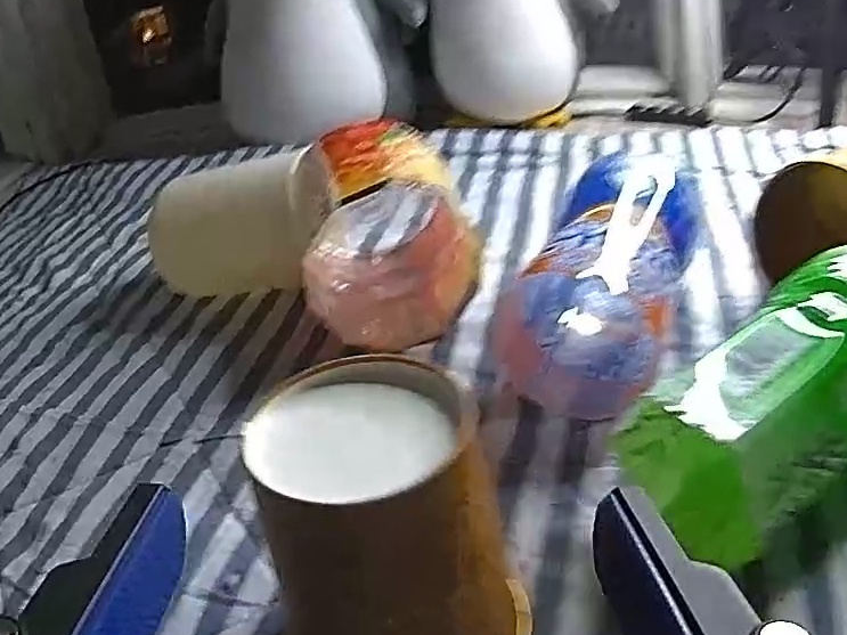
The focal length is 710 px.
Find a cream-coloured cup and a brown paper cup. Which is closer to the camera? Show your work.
Cream-coloured cup: pixel (230, 227), depth ~ 35.6 cm
Brown paper cup: pixel (396, 546), depth ~ 14.1 cm
Comparison: 14.1 < 35.6
Answer: brown paper cup
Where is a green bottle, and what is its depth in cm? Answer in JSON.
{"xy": [783, 409], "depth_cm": 16.9}
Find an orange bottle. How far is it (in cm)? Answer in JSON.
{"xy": [390, 261], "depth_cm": 29.6}
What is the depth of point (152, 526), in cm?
10.2
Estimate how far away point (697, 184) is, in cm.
40.0
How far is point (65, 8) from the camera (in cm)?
72.8
